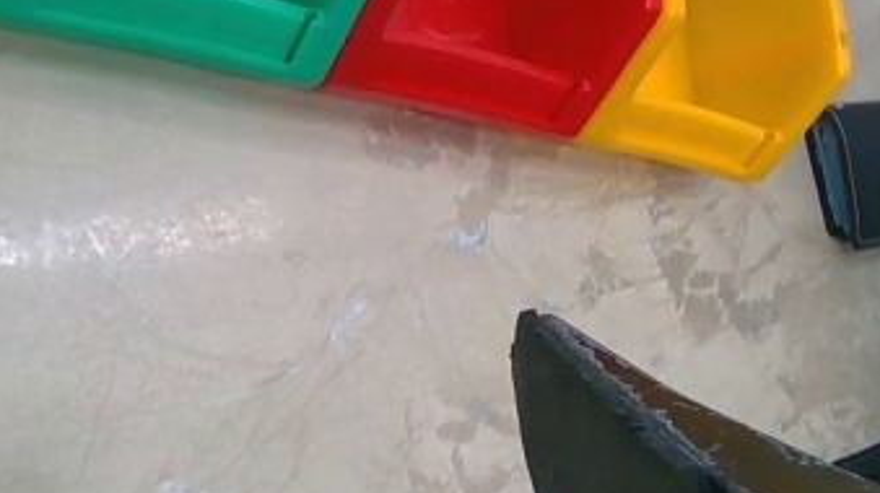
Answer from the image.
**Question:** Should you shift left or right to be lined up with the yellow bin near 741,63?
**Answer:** right

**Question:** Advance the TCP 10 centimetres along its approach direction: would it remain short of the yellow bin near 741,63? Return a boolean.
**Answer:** true

